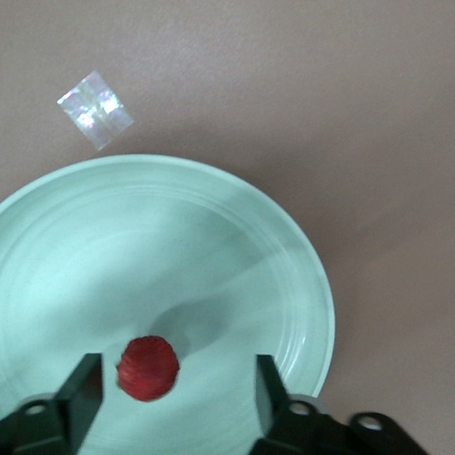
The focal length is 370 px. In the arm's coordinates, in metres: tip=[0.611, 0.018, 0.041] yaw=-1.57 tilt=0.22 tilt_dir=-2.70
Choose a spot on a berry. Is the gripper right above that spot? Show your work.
Berry: at (148, 367)
Spot straight below the gripper: (176, 320)
Error right in the picture ≈ -0.015 m
Error up in the picture ≈ -0.012 m
Picture right, in the arm's axes = (cos(yaw), sin(yaw)) = (cos(-1.57), sin(-1.57)) = (0.001, -1.000)
Picture up, in the arm's axes = (-sin(yaw), cos(yaw)) = (1.000, 0.001)
Move = error right × picture right + error up × picture up = -0.015 × (0.001, -1.000) + (-0.012) × (1.000, 0.001) = (-0.012, 0.015) m
New position = tip + move = (0.611, 0.018) + (-0.012, 0.015) = (0.599, 0.033) m
Length of the move = √((-0.012)² + 0.015²) = 0.019 m
Lined up (within 0.02 m)? 0.019 < 0.02, so yes
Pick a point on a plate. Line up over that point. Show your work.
Plate: at (19, 284)
Spot straight below the gripper: (176, 320)
Error right in the picture ≈ -0.081 m
Error up in the picture ≈ 0.028 m
Picture right, in the arm's axes = (cos(yaw), sin(yaw)) = (cos(-1.57), sin(-1.57)) = (0.001, -1.000)
Picture up, in the arm's axes = (-sin(yaw), cos(yaw)) = (1.000, 0.001)
Move = error right × picture right + error up × picture up = -0.081 × (0.001, -1.000) + 0.028 × (1.000, 0.001) = (0.028, 0.081) m
New position = tip + move = (0.611, 0.018) + (0.028, 0.081) = (0.639, 0.099) m
Length of the move = √(0.028² + 0.081²) = 0.086 m
Lined up before moving (within 0.02 m)? 0.086 ≥ 0.02, so no
